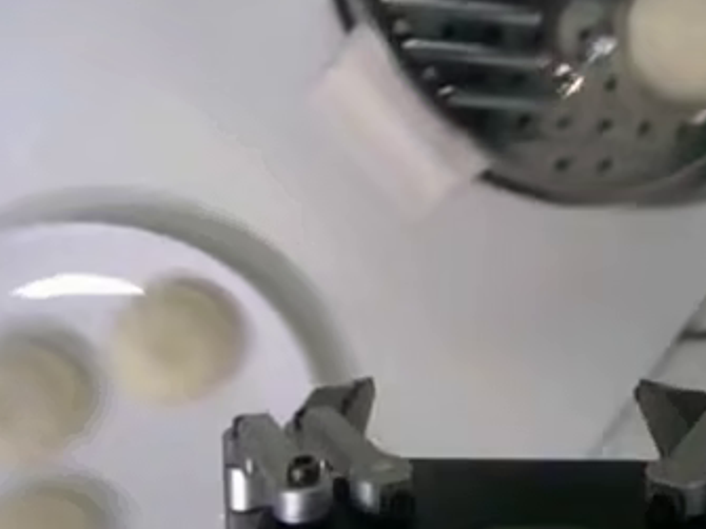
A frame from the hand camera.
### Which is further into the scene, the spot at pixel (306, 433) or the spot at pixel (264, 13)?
the spot at pixel (264, 13)

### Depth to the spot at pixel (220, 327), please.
approx. 49.6 centimetres

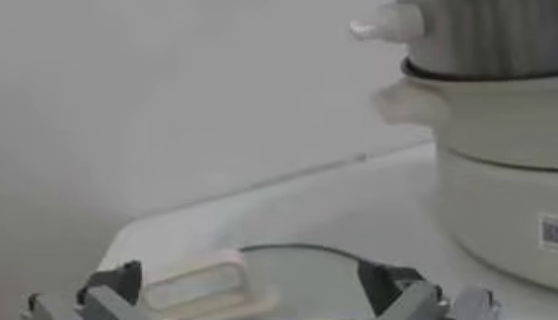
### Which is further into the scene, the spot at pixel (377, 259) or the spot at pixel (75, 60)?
the spot at pixel (75, 60)

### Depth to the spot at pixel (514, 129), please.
approx. 34.1 centimetres

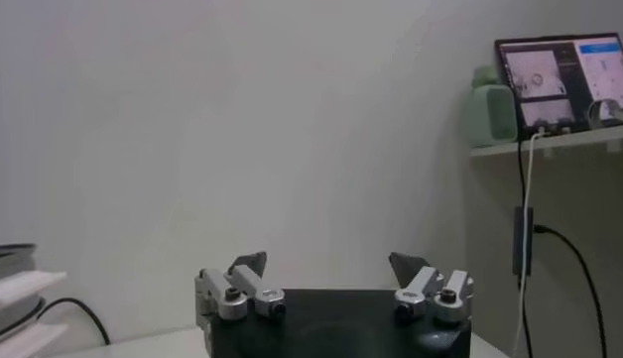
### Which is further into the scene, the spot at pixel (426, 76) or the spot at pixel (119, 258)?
the spot at pixel (426, 76)

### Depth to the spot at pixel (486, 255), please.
approx. 78.4 centimetres

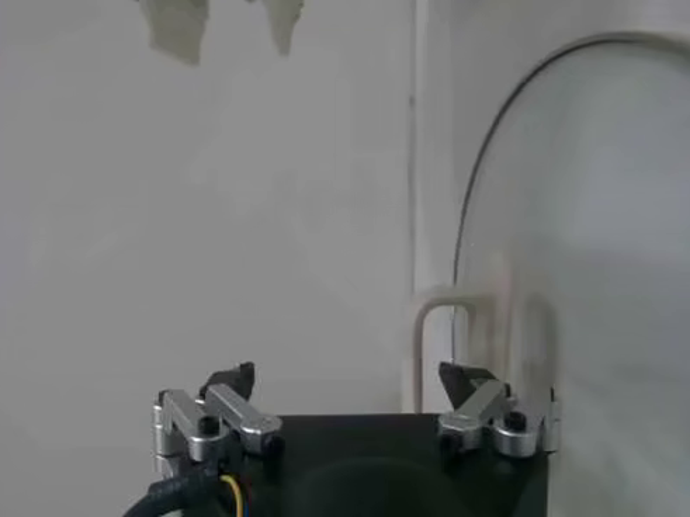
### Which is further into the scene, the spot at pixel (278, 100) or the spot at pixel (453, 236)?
the spot at pixel (278, 100)

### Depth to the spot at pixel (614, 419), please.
approx. 17.9 centimetres

